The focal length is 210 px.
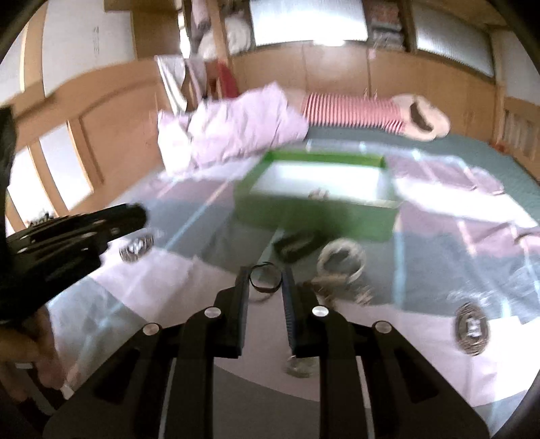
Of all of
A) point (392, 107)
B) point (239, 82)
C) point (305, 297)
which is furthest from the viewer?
point (239, 82)

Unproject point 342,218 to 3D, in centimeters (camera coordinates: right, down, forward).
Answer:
(11.4, -0.1, 30.1)

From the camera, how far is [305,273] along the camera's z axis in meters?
0.282

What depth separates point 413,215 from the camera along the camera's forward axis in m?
0.332

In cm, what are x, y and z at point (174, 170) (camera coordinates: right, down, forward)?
(-30.1, -16.1, 61.9)

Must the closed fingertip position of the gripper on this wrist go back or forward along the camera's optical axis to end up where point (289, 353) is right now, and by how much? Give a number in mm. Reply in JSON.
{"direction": "forward", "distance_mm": 64}

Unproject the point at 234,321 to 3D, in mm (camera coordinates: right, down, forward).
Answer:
(-13, 39, 73)

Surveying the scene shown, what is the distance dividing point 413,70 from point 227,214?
131.4cm

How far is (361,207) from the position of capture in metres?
0.277

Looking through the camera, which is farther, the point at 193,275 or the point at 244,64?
the point at 244,64

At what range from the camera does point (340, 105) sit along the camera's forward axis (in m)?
0.873

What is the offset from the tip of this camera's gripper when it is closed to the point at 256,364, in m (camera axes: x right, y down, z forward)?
(-0.013, 0.122, 0.057)

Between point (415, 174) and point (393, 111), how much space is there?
0.543 m

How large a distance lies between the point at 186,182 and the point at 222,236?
30.7 centimetres

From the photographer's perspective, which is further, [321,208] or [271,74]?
[271,74]

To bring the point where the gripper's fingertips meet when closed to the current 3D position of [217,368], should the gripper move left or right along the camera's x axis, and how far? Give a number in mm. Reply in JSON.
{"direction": "left", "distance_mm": 56}

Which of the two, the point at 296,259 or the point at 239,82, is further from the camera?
the point at 239,82

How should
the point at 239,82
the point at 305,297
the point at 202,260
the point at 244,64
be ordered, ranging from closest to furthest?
the point at 305,297
the point at 202,260
the point at 244,64
the point at 239,82

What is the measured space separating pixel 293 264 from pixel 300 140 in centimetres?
56.8

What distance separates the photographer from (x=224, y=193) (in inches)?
19.63

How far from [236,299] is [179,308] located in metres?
0.218

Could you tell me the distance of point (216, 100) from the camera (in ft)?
3.390

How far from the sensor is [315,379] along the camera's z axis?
16.3cm

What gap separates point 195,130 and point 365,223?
2.096 feet

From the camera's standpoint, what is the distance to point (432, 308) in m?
0.189

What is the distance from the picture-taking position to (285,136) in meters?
0.688

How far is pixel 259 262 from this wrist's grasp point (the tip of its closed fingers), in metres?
0.183
